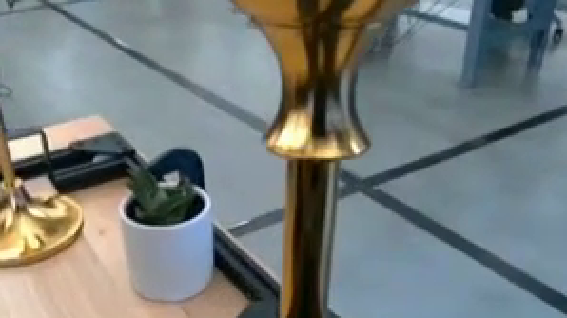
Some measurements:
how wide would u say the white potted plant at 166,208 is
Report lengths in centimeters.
7 centimeters
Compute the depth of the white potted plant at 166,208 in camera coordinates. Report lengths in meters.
0.50 meters
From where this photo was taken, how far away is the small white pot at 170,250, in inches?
19 inches
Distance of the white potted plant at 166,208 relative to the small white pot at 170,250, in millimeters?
34 millimeters
